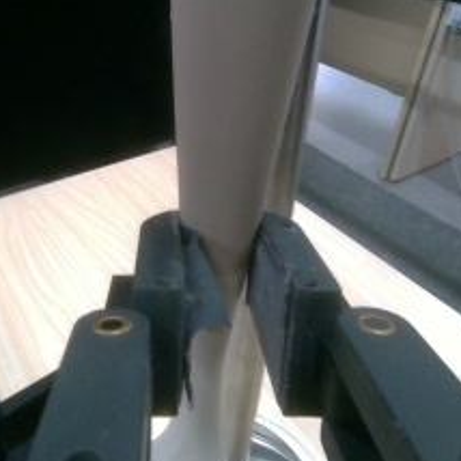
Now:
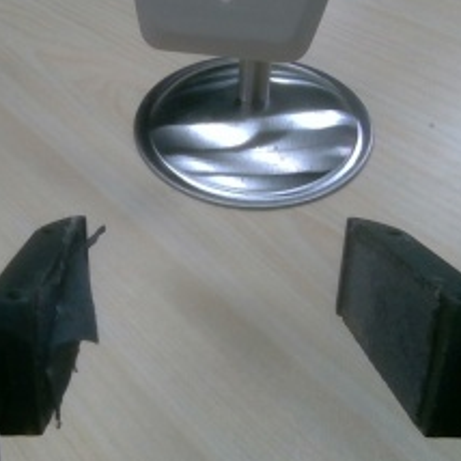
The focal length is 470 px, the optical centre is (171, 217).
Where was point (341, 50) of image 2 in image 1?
hidden
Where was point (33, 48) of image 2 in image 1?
[59, 354]
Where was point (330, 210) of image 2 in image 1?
out of view
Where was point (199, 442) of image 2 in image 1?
out of view
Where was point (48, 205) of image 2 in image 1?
out of view
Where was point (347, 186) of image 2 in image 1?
out of view
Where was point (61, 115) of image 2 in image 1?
hidden
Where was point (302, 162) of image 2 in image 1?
out of view
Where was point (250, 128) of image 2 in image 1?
out of view
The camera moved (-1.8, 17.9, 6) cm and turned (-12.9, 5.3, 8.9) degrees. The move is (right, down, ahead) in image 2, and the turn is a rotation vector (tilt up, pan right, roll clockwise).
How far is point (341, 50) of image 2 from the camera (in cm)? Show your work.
Match in image 1: hidden, so can't triangulate
Depth ≈ 34.7 cm
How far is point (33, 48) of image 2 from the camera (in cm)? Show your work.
Match in image 1: (59, 354)
Lens distortion: small
Without the rotation = (59, 354) rotated by (12.9, -5.3, -8.9) degrees = (32, 265)
Shift in y = 265 - 48 = 217 px
Pixels from centre = 265 - 217 = 48 px
Depth = (focal length * move down - pixels from centre * move ahead) / shift = (470 * 17.9 - 48 * 6) / 217 = (8413 - 288) / 217 = 8125 / 217 = 37.4 cm
